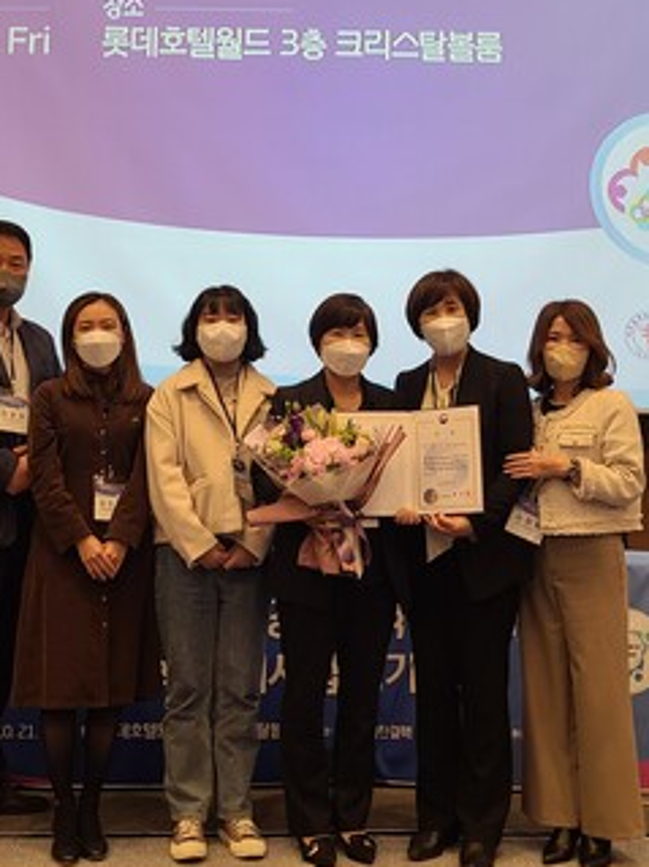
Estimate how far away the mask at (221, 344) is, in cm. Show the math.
Edge pixels: (197, 341), (246, 341)
Physical span ≈ 14.1 cm
Apparent span = 246 - 197 = 49 px
Focal length ≈ 1220 px
Depth = focal length × physical span / apparent span = 1220 × 14.1 / 49 = 351.1 cm
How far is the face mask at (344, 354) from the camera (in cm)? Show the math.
Edge pixels: (319, 358), (370, 358)
Physical span ≈ 14.8 cm
Apparent span = 370 - 319 = 51 px
Depth = focal length × physical span / apparent span = 1220 × 14.8 / 51 = 354.0 cm
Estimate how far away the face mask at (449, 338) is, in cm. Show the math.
Edge pixels: (422, 334), (470, 334)
Physical span ≈ 13.9 cm
Apparent span = 470 - 422 = 48 px
Depth = focal length × physical span / apparent span = 1220 × 13.9 / 48 = 353.3 cm
